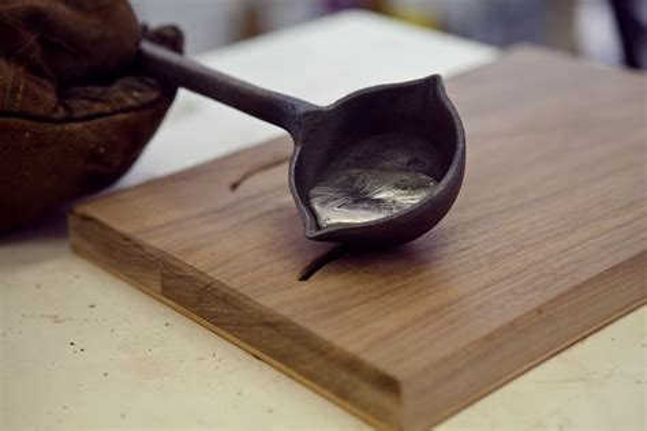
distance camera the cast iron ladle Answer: About 32.0 inches.
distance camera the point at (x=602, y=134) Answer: About 36.5 inches.
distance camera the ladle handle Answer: About 33.0 inches.
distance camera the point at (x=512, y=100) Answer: About 38.9 inches.
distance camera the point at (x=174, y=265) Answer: About 31.2 inches.
